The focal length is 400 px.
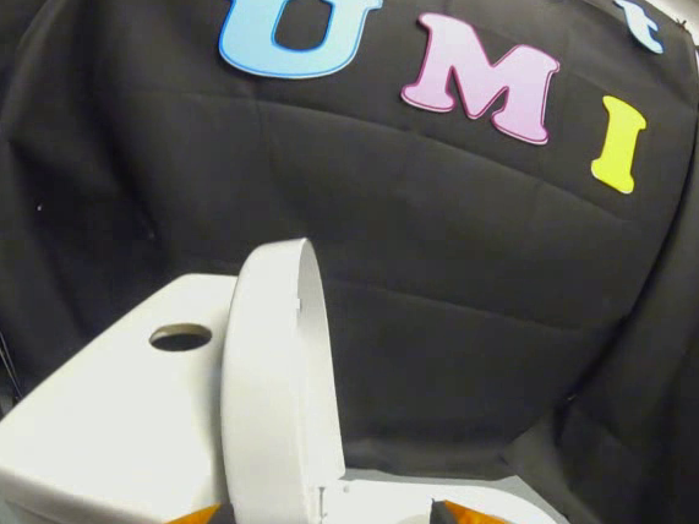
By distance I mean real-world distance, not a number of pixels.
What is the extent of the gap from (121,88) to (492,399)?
125.8 centimetres

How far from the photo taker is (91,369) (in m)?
0.219

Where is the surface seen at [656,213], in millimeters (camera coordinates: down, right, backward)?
(-220, 863, -893)

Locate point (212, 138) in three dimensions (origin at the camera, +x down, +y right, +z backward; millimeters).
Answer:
(-290, -261, -730)

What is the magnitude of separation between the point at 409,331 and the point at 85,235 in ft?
2.569

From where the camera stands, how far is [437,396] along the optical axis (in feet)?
3.134

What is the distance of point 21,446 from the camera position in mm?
134

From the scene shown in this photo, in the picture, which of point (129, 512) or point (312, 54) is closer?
point (129, 512)

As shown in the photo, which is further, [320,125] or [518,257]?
[518,257]

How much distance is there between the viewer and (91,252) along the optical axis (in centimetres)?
77.9

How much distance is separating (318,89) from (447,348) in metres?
0.715

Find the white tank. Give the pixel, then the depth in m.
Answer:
(107, 425), 0.167 m

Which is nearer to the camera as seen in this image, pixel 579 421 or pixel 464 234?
pixel 464 234

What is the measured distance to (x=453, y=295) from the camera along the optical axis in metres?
0.875

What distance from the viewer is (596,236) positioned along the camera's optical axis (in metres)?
0.887

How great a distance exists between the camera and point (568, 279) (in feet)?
2.972

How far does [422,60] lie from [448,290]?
58.7cm

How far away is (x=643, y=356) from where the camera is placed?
905 mm
